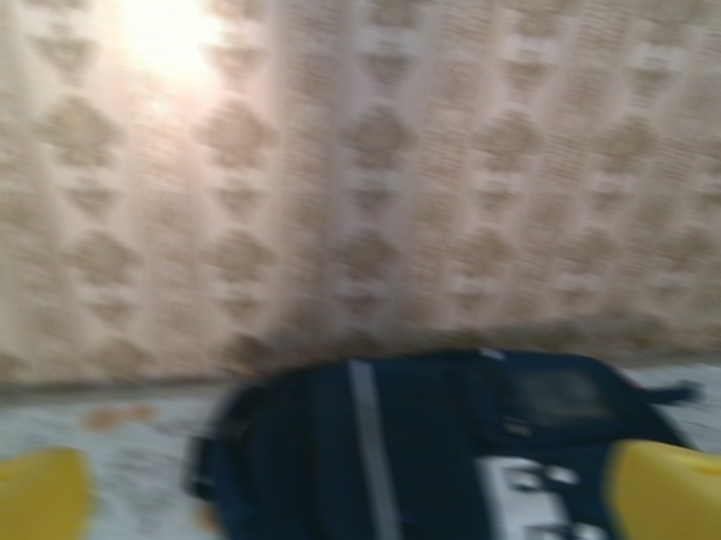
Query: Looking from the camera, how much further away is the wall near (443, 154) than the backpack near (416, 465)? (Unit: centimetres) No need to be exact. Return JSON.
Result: {"value_cm": 8}
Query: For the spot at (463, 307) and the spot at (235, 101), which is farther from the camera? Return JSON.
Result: {"value": "spot at (463, 307)"}
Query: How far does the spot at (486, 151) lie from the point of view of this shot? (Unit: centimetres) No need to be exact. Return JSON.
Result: {"value_cm": 56}
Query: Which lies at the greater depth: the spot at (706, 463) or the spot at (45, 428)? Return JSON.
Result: {"value": "spot at (45, 428)"}
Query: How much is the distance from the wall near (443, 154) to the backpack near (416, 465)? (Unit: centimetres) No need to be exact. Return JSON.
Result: {"value_cm": 31}
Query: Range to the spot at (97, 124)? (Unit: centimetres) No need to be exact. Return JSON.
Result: {"value_cm": 47}
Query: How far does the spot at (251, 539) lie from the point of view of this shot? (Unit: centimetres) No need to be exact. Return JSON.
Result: {"value_cm": 43}
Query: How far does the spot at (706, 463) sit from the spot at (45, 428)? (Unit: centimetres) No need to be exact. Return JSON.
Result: {"value_cm": 62}
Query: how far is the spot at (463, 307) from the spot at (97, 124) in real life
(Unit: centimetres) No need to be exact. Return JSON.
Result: {"value_cm": 46}
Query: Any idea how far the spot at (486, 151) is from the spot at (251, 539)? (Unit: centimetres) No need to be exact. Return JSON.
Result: {"value_cm": 44}
